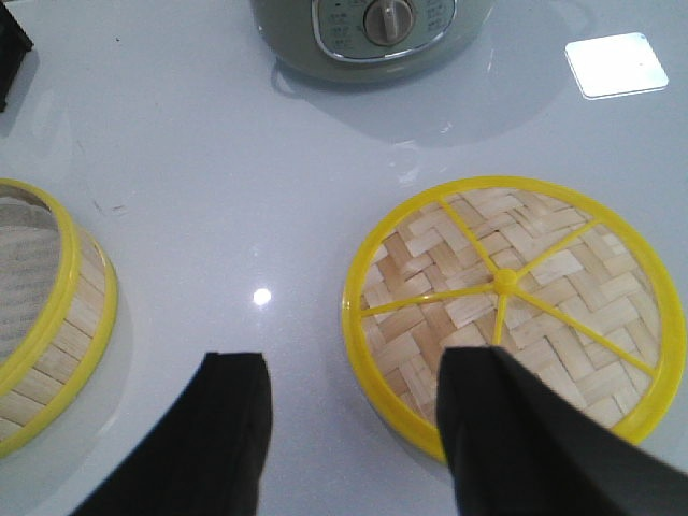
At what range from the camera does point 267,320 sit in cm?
40.2

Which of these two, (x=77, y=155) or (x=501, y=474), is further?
(x=77, y=155)

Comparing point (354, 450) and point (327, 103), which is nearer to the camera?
point (354, 450)

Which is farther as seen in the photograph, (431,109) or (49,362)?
(431,109)

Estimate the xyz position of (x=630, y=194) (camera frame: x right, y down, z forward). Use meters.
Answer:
(0.226, -0.040, 0.417)

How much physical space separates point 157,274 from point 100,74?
298mm

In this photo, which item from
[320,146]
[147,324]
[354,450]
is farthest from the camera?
[320,146]

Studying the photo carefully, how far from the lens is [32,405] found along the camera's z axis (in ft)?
1.19

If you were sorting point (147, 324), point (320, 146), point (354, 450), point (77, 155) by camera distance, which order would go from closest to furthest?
point (354, 450)
point (147, 324)
point (320, 146)
point (77, 155)

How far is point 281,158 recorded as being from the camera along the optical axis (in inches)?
19.41

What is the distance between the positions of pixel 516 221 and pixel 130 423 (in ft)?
1.01

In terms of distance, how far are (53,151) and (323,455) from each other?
0.42m

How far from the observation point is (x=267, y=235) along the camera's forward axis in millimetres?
446

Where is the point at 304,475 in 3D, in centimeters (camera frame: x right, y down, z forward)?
(-2.3, 14.6, 33.8)

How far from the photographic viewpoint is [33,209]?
1.444ft

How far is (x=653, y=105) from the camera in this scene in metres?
0.46

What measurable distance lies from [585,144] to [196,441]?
1.475 ft

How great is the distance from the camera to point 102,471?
0.36 metres

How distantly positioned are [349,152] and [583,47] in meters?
0.25

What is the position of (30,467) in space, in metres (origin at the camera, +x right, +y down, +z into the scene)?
(-0.214, 0.153, 0.368)

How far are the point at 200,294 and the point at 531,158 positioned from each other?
11.69 inches

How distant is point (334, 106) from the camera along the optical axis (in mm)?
520

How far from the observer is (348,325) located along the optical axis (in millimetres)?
369
